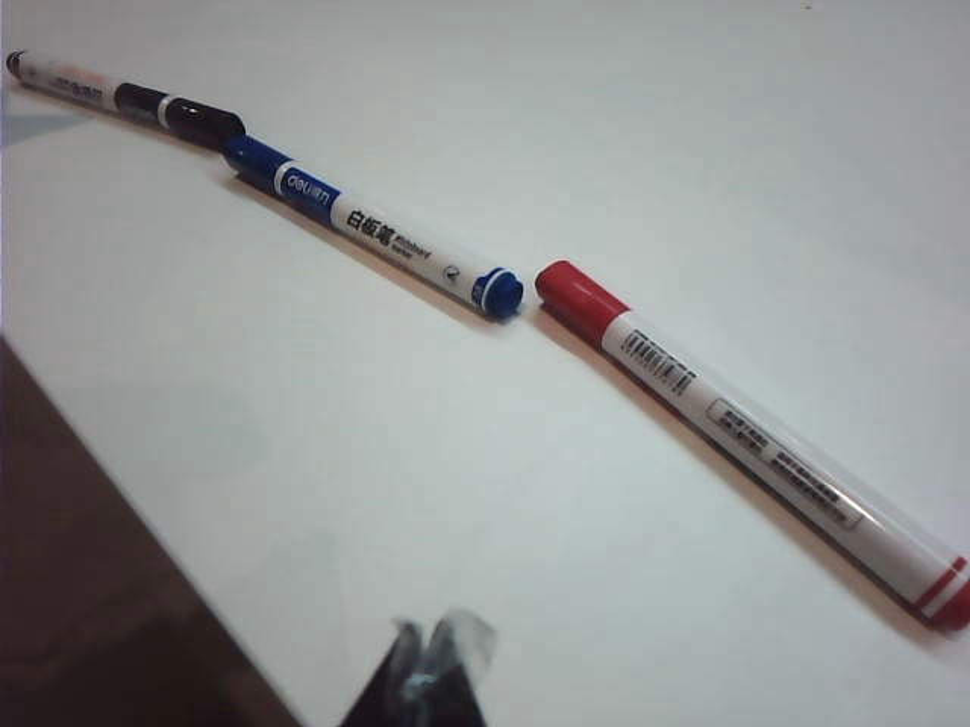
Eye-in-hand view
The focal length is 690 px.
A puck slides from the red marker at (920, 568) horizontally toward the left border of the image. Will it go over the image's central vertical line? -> Yes.
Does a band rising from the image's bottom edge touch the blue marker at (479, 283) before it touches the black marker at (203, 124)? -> Yes.
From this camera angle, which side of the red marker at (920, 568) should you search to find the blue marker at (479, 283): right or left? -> Left.
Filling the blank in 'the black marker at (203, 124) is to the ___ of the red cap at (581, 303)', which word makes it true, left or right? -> Left.
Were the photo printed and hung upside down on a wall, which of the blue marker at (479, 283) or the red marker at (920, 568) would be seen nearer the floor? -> The blue marker.
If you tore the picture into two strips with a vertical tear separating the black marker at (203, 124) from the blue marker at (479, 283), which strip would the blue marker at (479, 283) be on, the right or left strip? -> Right.
